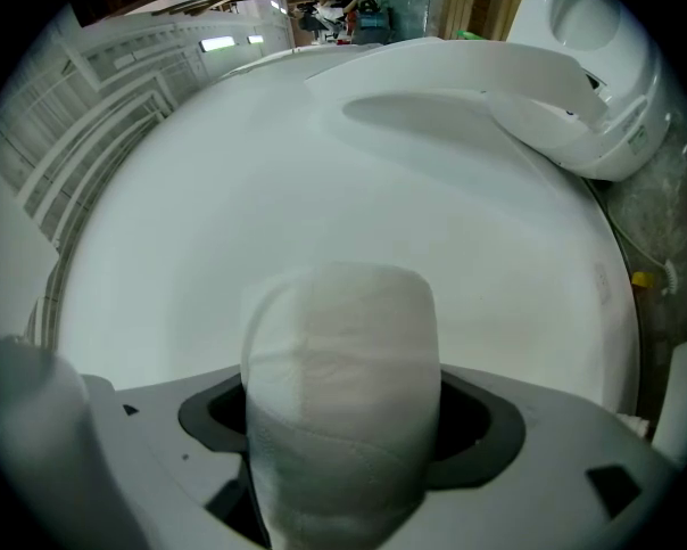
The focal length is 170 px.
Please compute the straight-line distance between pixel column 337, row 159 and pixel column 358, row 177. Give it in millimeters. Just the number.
54

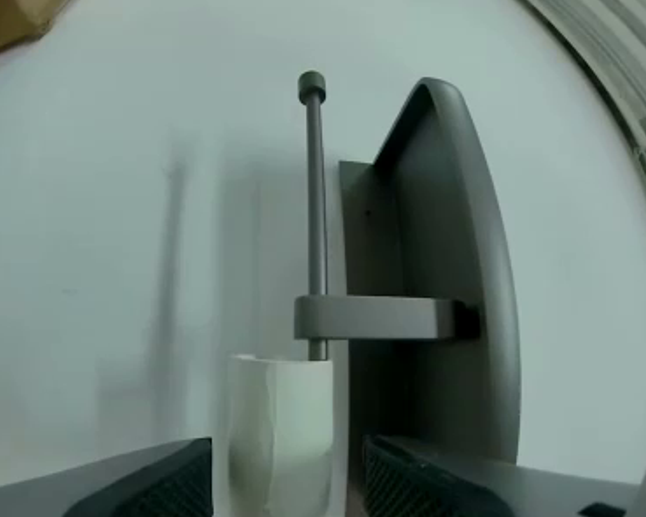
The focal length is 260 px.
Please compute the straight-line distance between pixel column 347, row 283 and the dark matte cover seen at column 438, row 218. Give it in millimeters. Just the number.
75

